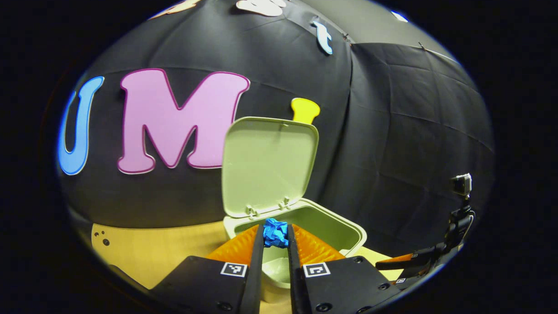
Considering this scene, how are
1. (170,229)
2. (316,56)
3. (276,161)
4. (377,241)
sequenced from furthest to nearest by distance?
(377,241) → (316,56) → (170,229) → (276,161)

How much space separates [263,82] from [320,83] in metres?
0.295

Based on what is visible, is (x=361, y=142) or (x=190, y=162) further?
(x=361, y=142)

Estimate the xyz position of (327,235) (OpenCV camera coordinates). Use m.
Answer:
(0.107, 0.191, 0.264)

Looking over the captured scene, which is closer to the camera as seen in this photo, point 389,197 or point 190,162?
point 190,162

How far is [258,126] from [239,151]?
0.052m

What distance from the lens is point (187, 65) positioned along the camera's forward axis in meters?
0.253

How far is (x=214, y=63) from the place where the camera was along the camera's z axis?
0.297 metres

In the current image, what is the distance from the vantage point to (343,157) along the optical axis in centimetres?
74.1

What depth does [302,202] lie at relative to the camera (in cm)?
31.3

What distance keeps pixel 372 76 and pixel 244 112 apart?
2.397 feet

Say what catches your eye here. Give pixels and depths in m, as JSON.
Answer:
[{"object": "open bin", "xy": [342, 231], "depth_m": 0.234}, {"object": "lid", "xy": [269, 162], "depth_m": 0.252}, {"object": "blue paper", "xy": [275, 233], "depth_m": 0.116}]

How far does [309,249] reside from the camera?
0.281 feet

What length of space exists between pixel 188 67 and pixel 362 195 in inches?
35.54

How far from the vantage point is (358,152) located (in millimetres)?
671

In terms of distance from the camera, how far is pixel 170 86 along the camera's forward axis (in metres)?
0.251

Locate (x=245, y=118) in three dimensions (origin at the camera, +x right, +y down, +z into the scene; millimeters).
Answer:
(-46, -62, 197)

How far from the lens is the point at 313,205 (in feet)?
0.975
